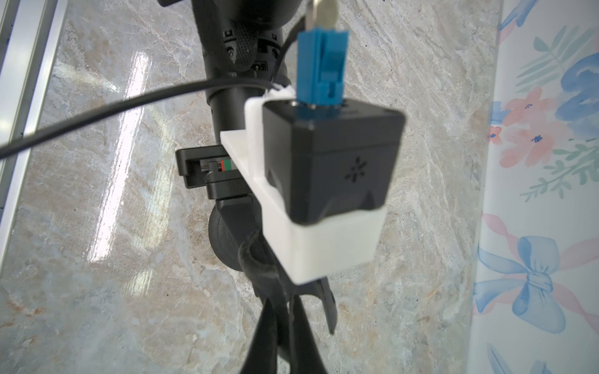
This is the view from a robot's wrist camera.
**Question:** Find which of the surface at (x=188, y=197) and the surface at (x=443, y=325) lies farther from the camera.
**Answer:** surface at (x=443, y=325)

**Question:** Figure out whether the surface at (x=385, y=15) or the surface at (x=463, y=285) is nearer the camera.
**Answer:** surface at (x=385, y=15)

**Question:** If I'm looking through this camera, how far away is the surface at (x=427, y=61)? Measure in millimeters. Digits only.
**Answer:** 398

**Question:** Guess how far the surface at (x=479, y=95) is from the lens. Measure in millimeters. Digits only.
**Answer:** 440

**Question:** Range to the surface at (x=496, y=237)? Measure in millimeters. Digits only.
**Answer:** 426

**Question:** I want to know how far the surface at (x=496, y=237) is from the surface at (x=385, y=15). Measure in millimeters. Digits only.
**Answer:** 459

